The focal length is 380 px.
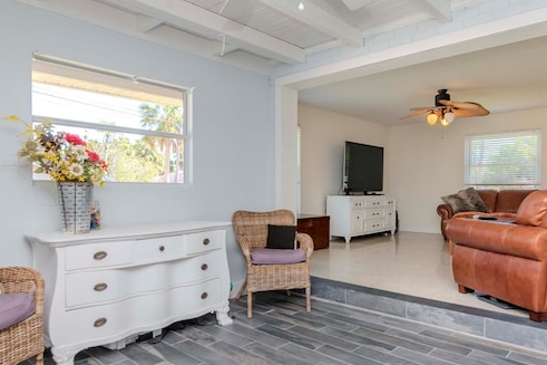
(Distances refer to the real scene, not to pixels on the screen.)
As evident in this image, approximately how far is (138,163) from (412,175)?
6.64 m

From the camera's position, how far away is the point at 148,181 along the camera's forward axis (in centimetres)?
335

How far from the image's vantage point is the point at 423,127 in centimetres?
824

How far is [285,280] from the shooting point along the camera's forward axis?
134 inches

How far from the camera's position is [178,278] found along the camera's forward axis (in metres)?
2.90

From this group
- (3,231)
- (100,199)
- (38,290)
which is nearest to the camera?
(38,290)

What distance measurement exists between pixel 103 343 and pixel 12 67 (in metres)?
1.93

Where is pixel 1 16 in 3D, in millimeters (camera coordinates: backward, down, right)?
(-2540, -1096, -1797)

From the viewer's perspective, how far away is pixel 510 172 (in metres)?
7.17

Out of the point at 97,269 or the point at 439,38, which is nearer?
the point at 97,269

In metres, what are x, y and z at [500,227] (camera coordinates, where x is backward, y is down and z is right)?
(-2.87, 0.34, 1.73)

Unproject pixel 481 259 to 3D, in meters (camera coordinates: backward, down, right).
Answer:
(-3.07, 0.63, 1.69)

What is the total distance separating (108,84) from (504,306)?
11.9 ft

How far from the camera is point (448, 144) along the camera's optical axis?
25.9 ft

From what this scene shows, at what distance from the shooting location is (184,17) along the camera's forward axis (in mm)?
2952

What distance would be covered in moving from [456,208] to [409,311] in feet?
13.5

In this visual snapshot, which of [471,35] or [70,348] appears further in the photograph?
[471,35]

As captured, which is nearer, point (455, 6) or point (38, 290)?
point (38, 290)

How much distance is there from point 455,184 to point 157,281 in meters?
6.83

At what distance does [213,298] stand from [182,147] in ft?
4.73

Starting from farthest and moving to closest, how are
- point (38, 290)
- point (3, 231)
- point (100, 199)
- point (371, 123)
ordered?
point (371, 123)
point (100, 199)
point (3, 231)
point (38, 290)

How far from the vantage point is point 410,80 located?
5.02m

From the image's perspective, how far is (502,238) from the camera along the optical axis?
2.81m
